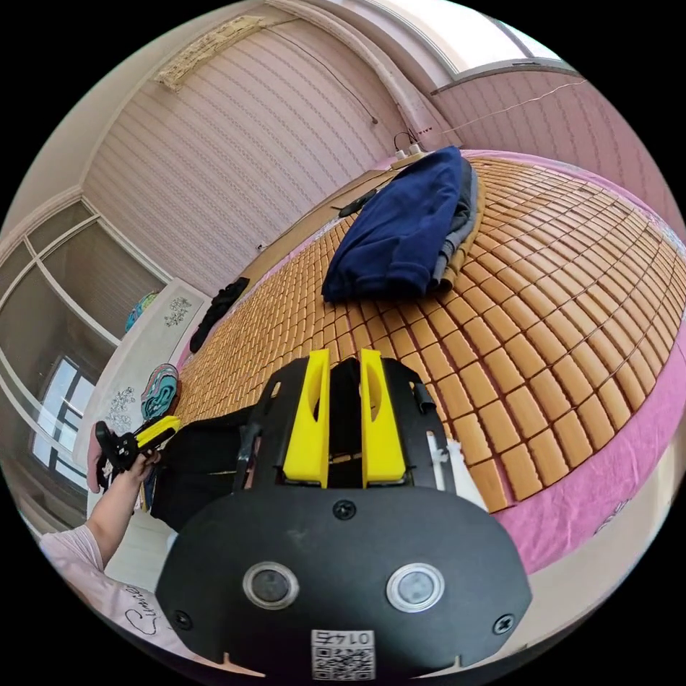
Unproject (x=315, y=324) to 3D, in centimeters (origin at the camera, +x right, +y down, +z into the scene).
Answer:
(-5.0, -3.4, 36.4)

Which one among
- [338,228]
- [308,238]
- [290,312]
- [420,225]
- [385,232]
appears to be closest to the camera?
[420,225]

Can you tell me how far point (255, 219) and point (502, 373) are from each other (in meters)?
1.946

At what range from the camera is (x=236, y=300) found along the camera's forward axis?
1085 millimetres

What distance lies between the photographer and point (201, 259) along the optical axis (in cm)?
161.4

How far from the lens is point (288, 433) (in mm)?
68

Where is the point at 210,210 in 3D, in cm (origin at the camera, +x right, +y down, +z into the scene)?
(-115.3, -115.9, 133.1)

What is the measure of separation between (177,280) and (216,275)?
0.444 m

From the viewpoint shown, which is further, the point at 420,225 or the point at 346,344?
the point at 346,344

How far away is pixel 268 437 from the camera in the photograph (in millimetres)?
67

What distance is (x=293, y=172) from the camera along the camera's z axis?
1.255m

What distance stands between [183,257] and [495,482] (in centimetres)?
241.8

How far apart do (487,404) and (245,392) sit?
1.322ft

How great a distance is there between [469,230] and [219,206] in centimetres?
194.1

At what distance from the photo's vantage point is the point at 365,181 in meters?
0.960

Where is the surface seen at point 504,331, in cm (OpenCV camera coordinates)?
(14.7, -1.2, 15.0)

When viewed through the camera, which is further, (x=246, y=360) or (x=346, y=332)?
(x=246, y=360)

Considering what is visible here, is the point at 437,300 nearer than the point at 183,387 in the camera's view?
Yes

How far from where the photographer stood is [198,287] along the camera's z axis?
1797mm

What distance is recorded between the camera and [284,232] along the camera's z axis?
59.72 inches

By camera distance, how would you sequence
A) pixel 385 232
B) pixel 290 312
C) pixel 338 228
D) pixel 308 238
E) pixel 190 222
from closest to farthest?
pixel 385 232 → pixel 290 312 → pixel 338 228 → pixel 308 238 → pixel 190 222

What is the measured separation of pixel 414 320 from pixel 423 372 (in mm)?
71

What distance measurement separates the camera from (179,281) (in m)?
1.637
